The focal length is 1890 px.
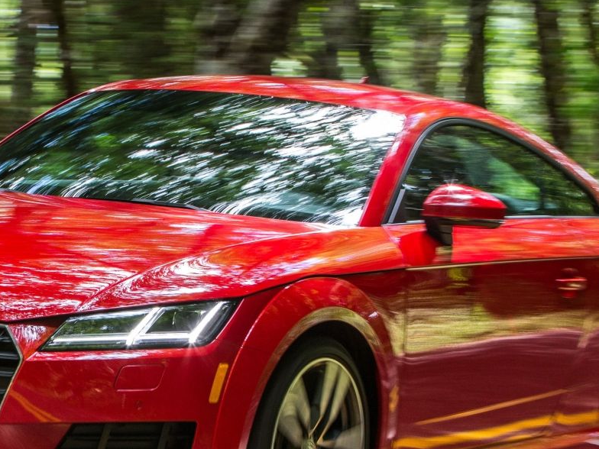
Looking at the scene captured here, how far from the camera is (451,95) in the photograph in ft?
74.9

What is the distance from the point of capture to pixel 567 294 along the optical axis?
7.17 meters

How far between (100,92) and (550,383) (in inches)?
82.8

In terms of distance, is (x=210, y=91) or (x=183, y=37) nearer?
(x=210, y=91)

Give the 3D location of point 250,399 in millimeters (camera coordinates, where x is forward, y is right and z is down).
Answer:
(5440, -141, 506)

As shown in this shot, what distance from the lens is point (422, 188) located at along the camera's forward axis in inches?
263

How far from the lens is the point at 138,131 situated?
6.89 metres

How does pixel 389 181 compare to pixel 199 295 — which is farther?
pixel 389 181

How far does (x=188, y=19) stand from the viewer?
44.2ft

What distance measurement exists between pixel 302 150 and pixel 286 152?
0.06m

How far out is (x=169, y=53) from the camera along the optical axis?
526 inches

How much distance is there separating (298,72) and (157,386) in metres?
12.8

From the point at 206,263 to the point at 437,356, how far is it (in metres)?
1.16

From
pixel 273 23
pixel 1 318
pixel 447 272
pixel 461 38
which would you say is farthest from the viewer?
pixel 461 38

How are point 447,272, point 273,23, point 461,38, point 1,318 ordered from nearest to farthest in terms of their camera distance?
point 1,318 < point 447,272 < point 273,23 < point 461,38

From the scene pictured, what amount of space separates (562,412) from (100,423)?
2.50m

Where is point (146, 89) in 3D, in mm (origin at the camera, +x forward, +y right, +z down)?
(7366, -597, -527)

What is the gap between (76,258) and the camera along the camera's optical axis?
5497mm

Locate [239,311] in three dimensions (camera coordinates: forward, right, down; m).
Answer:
(5.42, -0.17, 0.25)

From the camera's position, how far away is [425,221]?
21.4 feet

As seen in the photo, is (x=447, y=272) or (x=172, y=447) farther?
(x=447, y=272)

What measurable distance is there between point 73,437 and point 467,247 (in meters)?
1.91

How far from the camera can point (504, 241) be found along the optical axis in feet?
22.6
